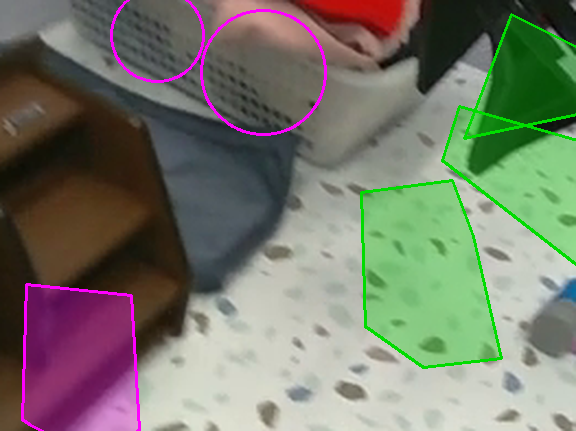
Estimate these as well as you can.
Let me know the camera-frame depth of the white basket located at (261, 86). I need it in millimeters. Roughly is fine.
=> 678 mm
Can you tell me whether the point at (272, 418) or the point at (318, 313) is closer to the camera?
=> the point at (272, 418)
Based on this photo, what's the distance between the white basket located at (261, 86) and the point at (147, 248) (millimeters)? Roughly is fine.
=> 225 mm
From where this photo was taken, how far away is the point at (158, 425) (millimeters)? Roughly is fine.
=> 469 mm
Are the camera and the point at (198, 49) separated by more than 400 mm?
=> yes
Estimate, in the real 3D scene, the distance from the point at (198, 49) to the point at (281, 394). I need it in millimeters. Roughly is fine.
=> 311 mm
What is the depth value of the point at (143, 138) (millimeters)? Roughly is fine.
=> 463 mm
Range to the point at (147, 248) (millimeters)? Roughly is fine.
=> 495 mm
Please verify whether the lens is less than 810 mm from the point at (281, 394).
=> yes
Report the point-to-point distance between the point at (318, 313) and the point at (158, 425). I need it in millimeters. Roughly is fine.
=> 143 mm
